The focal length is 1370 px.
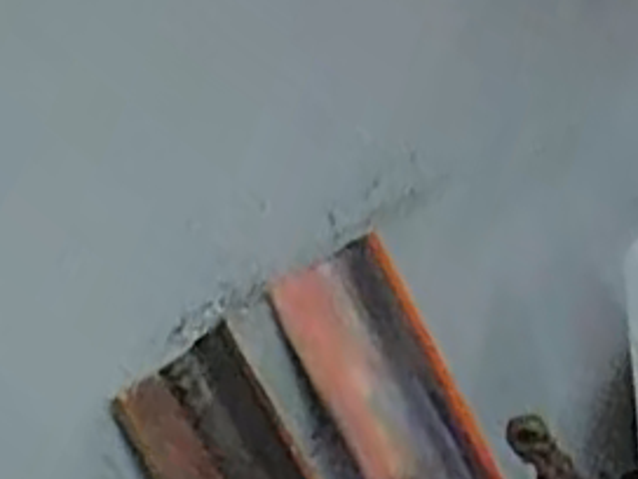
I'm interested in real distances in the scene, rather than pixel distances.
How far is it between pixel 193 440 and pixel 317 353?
113mm

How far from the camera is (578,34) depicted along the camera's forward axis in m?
1.31

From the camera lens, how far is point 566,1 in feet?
4.11

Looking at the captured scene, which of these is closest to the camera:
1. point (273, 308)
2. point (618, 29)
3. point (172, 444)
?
point (172, 444)

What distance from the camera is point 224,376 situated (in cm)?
76.6

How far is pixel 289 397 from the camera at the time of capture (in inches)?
31.54

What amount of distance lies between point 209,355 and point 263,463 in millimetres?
67

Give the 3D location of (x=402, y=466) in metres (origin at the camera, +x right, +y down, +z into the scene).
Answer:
(0.050, 0.136, 0.822)

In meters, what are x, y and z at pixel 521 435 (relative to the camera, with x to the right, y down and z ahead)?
(0.117, 0.113, 0.784)

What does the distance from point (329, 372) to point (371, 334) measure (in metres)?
0.04

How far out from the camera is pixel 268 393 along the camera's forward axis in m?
0.79

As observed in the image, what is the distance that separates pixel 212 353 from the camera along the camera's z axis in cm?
77.0

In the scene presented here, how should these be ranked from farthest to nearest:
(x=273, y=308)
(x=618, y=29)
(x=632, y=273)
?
1. (x=618, y=29)
2. (x=632, y=273)
3. (x=273, y=308)

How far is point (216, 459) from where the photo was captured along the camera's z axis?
73.5cm

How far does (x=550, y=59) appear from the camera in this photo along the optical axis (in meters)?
1.37

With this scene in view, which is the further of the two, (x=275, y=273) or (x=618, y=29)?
(x=618, y=29)

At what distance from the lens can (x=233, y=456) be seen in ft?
2.43

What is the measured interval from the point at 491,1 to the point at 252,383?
0.64 metres

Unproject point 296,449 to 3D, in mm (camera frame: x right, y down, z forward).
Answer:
(-13, 120, 788)

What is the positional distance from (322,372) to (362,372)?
0.03 m

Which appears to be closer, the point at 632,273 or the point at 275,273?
the point at 275,273

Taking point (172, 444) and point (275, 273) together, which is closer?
point (172, 444)

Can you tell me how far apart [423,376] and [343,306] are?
0.228ft
